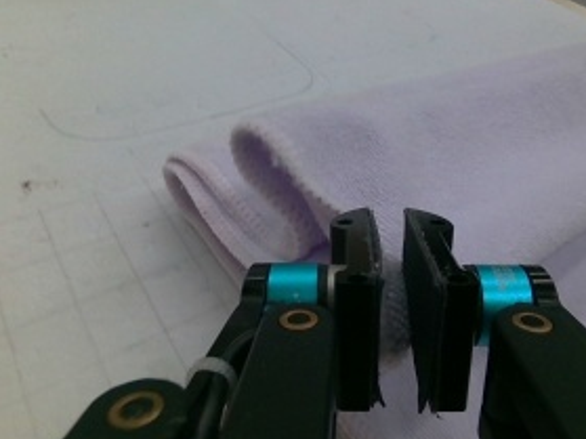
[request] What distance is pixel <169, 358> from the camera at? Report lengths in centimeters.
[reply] It's roughly 14.3 cm from the lens.
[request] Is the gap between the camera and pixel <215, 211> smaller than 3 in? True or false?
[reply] false
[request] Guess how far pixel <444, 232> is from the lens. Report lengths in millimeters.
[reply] Close to 91 mm.
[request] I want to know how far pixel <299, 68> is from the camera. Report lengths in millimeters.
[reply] Looks like 285 mm.
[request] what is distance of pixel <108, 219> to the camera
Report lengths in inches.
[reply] Roughly 7.2 in.
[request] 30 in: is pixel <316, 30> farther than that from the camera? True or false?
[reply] false
